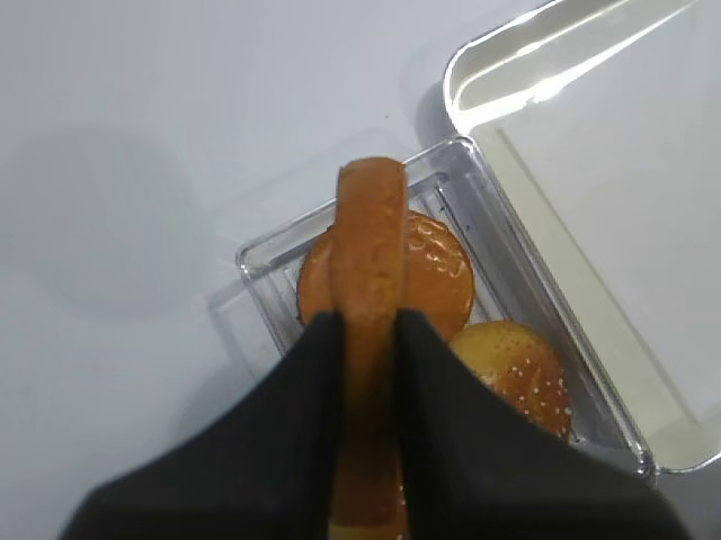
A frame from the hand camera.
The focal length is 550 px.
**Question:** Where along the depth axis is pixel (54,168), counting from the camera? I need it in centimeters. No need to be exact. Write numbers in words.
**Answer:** Thirty-two centimetres

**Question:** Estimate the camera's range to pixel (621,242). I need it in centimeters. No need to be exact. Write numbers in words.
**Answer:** Thirty-two centimetres

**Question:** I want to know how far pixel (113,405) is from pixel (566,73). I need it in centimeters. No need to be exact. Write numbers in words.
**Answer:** Thirty-two centimetres

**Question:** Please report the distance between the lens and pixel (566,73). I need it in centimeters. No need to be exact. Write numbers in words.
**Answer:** Thirty-three centimetres

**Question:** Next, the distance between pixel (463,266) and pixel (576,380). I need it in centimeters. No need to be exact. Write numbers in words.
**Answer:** Eight centimetres

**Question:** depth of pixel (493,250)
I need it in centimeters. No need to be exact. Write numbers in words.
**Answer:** Thirty-one centimetres

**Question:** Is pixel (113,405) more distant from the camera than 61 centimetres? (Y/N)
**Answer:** N

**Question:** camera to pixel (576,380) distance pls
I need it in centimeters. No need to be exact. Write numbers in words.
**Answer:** Twenty-nine centimetres

